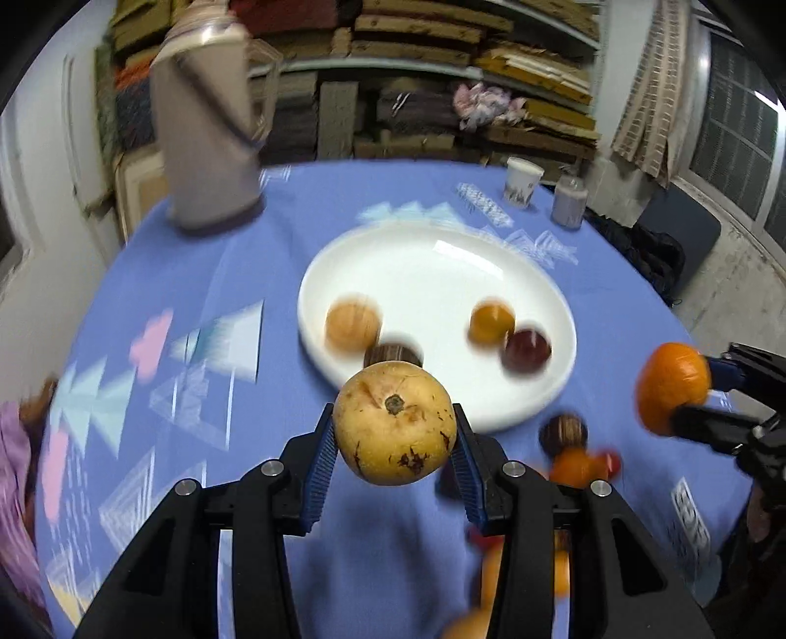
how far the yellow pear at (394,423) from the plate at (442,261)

I get 28.2 cm.

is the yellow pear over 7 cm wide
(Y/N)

N

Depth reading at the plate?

Roughly 34.2 cm.

